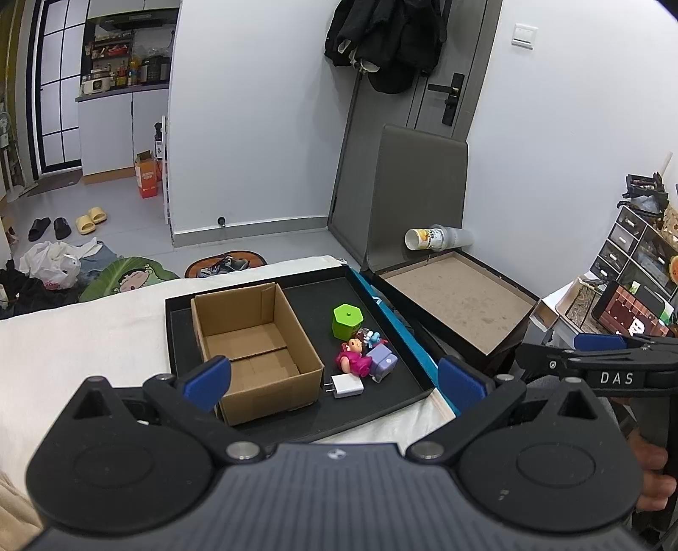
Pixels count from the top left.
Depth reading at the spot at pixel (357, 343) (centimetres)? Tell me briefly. The depth is 57 centimeters.
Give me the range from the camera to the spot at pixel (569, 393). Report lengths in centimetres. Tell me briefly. Maybe 7 centimeters.
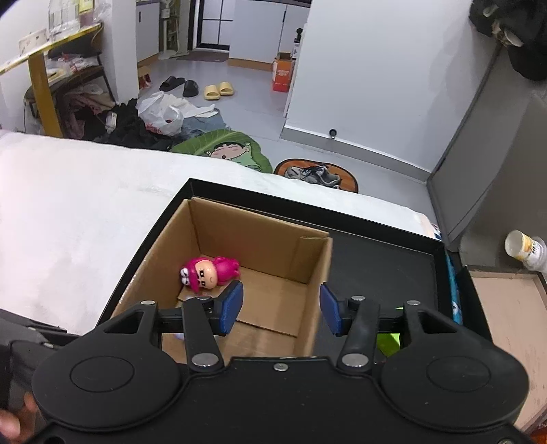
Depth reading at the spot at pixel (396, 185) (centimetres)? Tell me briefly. The depth is 128 centimeters.
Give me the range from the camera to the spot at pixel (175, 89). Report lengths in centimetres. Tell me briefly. Maybe 159 centimeters.
